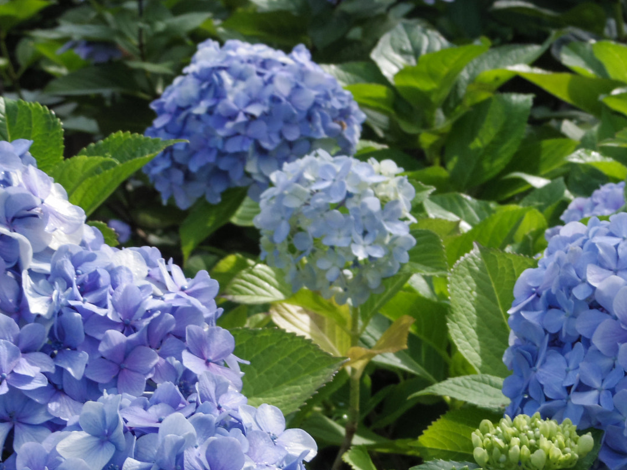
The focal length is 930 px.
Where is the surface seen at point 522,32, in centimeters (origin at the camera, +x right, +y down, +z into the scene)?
(79, -77, 348)

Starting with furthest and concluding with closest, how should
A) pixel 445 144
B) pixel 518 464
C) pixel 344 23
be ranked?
pixel 344 23
pixel 445 144
pixel 518 464

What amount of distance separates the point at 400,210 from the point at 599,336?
0.58m

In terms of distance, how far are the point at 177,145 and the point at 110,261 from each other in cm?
105

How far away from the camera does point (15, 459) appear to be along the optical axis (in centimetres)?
92

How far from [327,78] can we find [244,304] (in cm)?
59

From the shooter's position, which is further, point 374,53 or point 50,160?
point 374,53

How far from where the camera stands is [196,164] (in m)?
2.12

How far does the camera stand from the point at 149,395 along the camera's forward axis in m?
1.02

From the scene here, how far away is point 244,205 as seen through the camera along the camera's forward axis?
2.14m

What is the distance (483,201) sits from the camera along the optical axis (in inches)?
87.9

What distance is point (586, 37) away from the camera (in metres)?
3.30

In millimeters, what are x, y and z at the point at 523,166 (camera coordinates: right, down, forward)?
(558, -182, 2431)

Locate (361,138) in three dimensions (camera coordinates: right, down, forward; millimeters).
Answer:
(145, -289, 2802)

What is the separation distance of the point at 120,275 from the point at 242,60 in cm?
123

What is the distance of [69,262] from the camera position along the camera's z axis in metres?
1.09

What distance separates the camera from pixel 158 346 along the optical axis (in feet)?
3.55

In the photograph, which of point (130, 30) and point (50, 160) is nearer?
point (50, 160)

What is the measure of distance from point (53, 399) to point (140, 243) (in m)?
2.02

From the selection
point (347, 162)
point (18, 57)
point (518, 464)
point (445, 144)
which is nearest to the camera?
point (518, 464)

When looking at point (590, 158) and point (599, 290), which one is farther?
point (590, 158)

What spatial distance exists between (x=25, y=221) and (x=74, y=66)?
2.68 m

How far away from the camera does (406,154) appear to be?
9.22 feet
